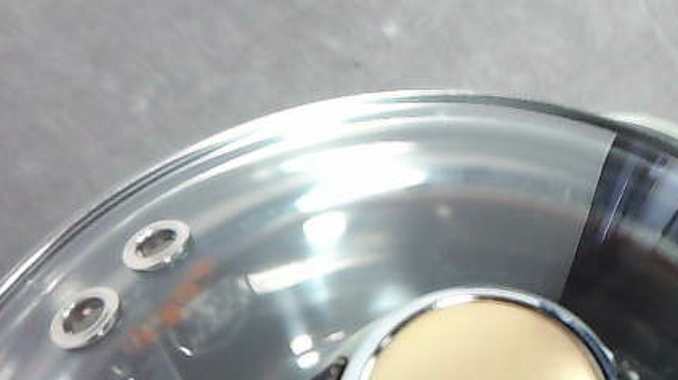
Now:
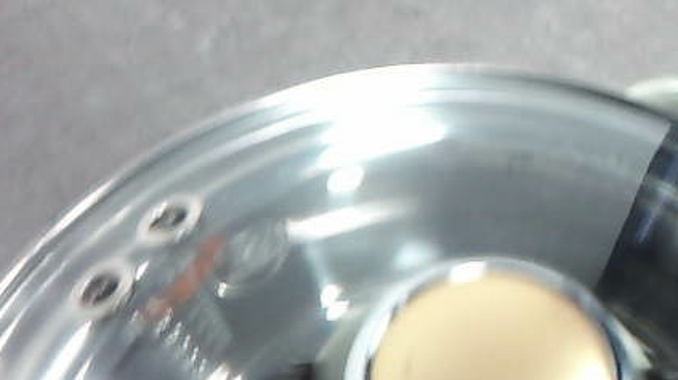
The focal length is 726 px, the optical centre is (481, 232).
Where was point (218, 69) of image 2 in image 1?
[158, 129]
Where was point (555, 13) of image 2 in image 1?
[491, 58]
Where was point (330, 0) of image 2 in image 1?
[269, 55]
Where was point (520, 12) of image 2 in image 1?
[457, 58]
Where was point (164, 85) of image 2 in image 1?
[101, 148]
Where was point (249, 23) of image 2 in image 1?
[186, 81]
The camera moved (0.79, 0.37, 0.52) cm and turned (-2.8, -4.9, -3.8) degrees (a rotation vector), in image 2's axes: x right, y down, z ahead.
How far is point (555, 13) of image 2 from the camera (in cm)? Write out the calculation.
In image 1: (491, 58)
Lens distortion: small
Without the rotation = (491, 58) rotated by (2.8, 4.9, 3.8) degrees = (567, 22)
Parallax in x = 567 - 555 = 12 px
Pixels from centre = 567 - 481 = 86 px
Depth = (focal length * move right - pixels from centre * move ahead) / parallax = (726 * 0.79 - 86 * 0.52) / 12 = (573.54 - 44.72) / 12 = 528.82 / 12 = 44.1 cm
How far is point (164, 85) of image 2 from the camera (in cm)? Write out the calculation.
In image 1: (101, 148)
Lens distortion: small
Without the rotation = (101, 148) rotated by (2.8, 4.9, 3.8) degrees = (182, 94)
Parallax in x = 182 - 164 = 18 px
Pixels from centre = 182 - 481 = -299 px
Depth = (focal length * move right - pixels from centre * move ahead) / parallax = (726 * 0.79 - (-299) * 0.52) / 18 = (573.54 - (-155.48)) / 18 = 729.02 / 18 = 40.5 cm
